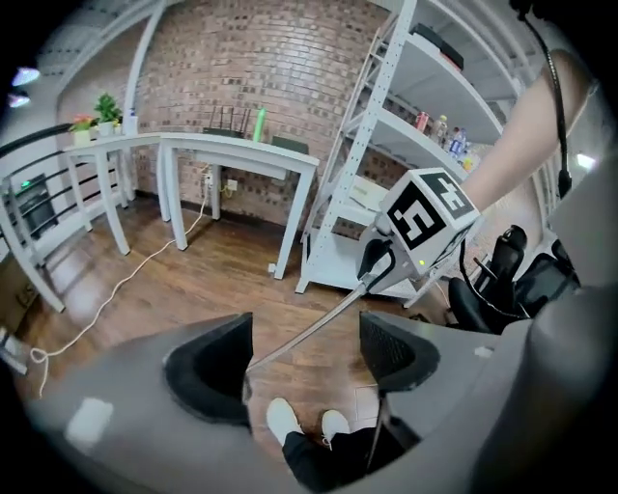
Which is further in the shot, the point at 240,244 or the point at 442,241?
the point at 240,244

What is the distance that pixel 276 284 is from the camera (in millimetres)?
911

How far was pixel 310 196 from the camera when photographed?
3.931ft

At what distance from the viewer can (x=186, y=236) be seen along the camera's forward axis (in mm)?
960

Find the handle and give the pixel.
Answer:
(318, 326)

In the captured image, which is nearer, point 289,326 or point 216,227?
point 289,326

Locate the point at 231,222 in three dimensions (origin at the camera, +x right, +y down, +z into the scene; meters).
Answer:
(-0.750, -0.215, 1.301)

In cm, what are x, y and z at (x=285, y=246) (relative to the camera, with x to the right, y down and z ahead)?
(-12.9, 1.0, 78.9)

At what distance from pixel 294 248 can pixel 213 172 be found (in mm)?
965

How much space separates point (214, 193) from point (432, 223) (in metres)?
1.435

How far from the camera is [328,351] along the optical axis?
0.647 m

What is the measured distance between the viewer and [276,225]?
1354 millimetres

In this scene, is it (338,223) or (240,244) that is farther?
(338,223)

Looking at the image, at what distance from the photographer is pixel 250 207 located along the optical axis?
1260 mm

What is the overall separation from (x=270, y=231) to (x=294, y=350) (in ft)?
3.447

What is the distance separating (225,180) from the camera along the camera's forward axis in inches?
43.82

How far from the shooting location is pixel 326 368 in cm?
57.6

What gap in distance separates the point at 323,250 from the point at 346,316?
48.5 cm
